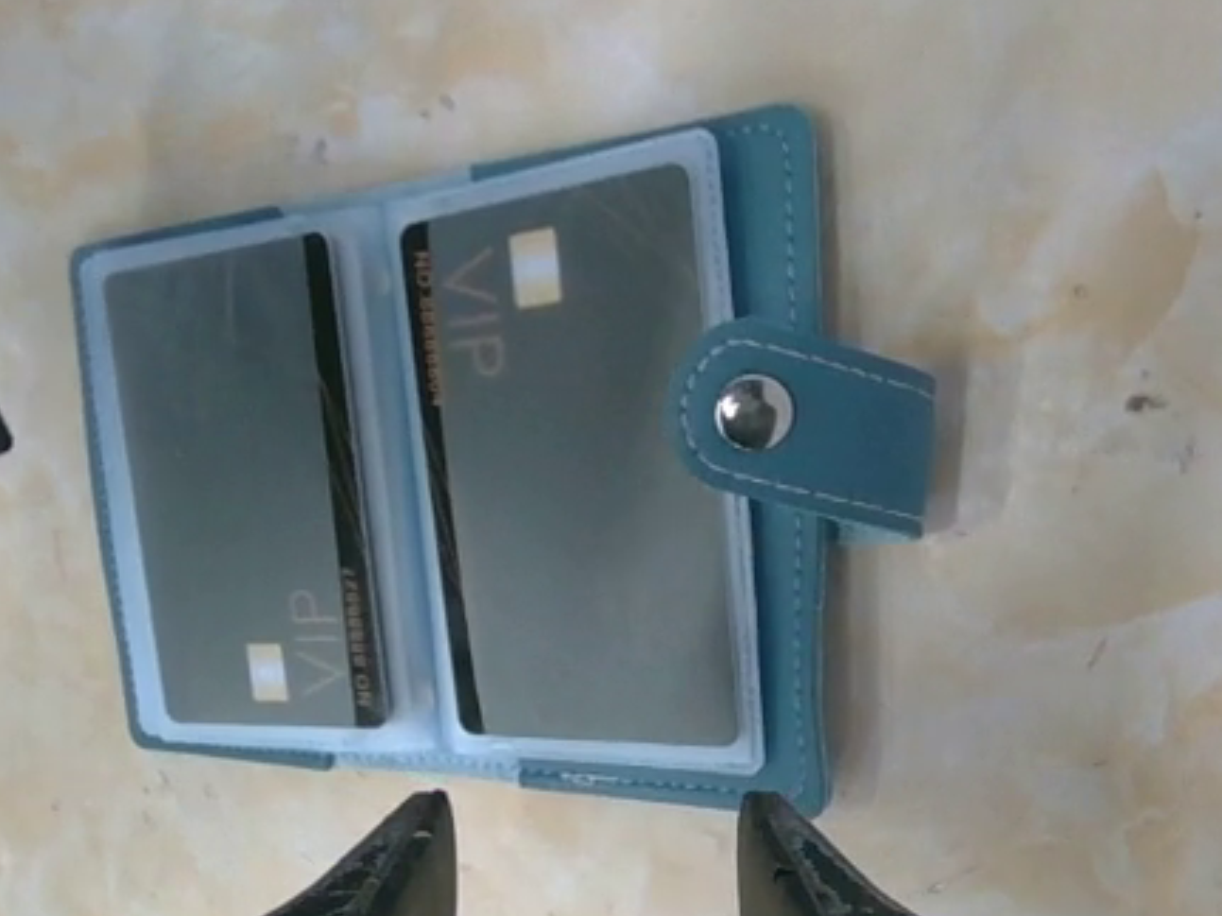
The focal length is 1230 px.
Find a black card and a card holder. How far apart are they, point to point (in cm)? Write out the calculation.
Black card: pixel (557, 293), depth ≈ 18.7 cm
Card holder: pixel (491, 435), depth ≈ 19.5 cm
Gap in the image plane ≈ 2.3 cm
Depth gap = 19.5 - 18.7 = 0.8 cm
Total distance = √(gap in the image plane² + depth gap²) = √(2.3² + 0.8²) = 2.4 cm
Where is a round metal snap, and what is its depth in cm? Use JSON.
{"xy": [749, 409], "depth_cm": 15.7}
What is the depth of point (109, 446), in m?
0.236
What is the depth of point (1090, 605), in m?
0.169
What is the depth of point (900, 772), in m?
0.186
